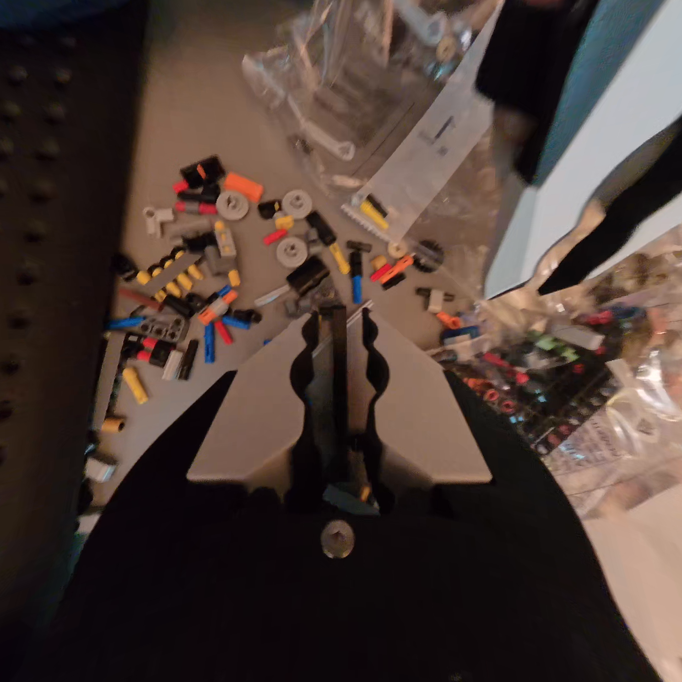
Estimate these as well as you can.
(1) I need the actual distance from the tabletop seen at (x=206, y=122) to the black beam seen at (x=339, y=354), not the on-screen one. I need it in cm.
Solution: 17.3
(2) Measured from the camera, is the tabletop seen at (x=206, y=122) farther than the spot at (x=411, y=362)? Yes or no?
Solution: yes
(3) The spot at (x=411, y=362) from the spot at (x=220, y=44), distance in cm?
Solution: 24.8
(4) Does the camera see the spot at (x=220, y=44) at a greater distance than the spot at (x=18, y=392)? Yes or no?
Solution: yes
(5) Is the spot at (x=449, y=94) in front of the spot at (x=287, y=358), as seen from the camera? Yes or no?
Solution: no
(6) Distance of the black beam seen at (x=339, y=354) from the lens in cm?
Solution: 17.0
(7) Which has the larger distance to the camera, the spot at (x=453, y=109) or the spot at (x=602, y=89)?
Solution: spot at (x=453, y=109)
